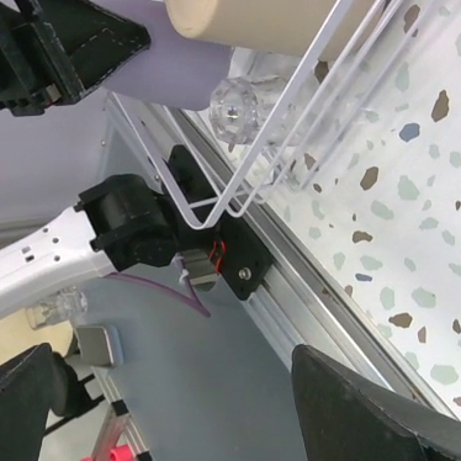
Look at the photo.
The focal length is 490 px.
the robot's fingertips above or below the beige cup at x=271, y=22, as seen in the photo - below
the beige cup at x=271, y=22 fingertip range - 0.240 metres
